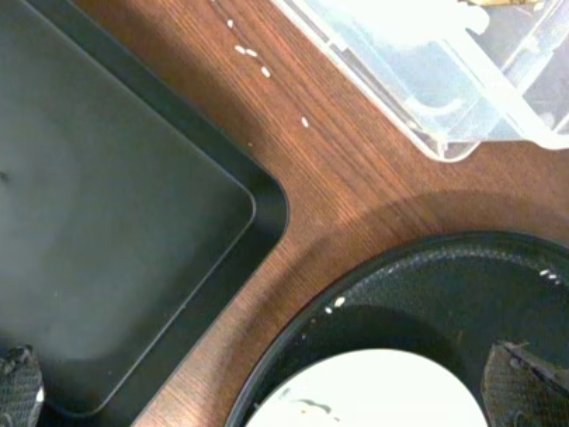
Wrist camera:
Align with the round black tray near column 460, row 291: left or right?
Right.
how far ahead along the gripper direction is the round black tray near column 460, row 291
18.7 cm.
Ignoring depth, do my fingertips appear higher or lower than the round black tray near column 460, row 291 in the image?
Lower.
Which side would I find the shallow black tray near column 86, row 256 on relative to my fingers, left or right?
Left.
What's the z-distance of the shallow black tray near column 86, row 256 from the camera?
25.9 cm.
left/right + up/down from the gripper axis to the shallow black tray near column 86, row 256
10.2 cm left, 6.6 cm down.
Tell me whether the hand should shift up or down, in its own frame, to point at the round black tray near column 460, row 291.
Down.
